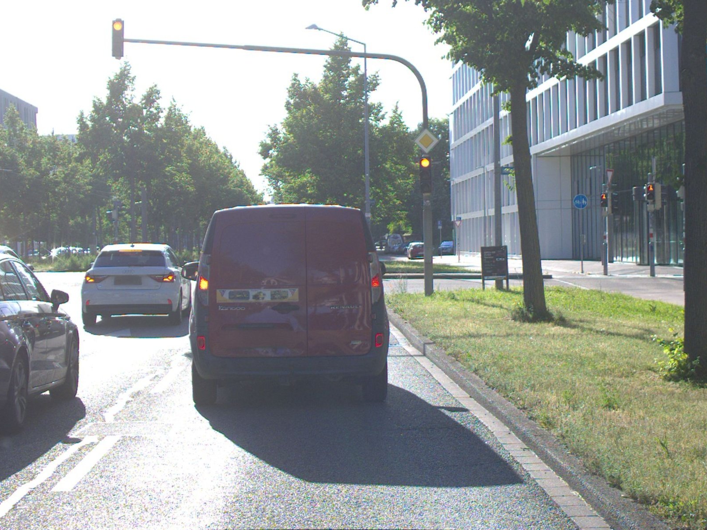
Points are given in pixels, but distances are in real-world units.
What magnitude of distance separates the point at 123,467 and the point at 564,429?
3180 mm

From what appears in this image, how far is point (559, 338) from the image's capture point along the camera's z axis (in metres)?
20.1

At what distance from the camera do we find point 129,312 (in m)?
26.0

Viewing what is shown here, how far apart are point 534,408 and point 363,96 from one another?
66724 mm

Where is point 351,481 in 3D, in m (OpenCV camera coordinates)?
(-0.02, 1.33, 9.39)

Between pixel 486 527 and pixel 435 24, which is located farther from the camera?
pixel 435 24

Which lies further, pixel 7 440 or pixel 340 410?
pixel 340 410

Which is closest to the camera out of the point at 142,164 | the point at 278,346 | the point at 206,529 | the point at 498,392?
the point at 206,529

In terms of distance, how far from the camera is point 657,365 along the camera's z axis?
630 inches

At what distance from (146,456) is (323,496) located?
216 cm

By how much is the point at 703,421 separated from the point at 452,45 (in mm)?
15456

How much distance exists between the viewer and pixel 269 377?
1280 cm

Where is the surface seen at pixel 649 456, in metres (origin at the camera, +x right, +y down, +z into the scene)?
(1.83, 1.18, 9.42)

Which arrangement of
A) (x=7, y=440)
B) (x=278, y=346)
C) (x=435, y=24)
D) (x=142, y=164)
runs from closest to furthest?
(x=7, y=440)
(x=278, y=346)
(x=435, y=24)
(x=142, y=164)

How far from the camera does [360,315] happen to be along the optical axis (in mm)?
12930

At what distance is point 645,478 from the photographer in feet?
28.1

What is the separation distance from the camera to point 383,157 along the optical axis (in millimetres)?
76885

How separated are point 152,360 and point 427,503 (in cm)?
1101

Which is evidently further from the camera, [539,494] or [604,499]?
[539,494]

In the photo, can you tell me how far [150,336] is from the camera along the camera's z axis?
23792 millimetres

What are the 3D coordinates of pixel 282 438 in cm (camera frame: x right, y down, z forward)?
(-53, 129, 1134)

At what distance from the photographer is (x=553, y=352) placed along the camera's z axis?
17.5m

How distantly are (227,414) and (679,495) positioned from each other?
5931 mm
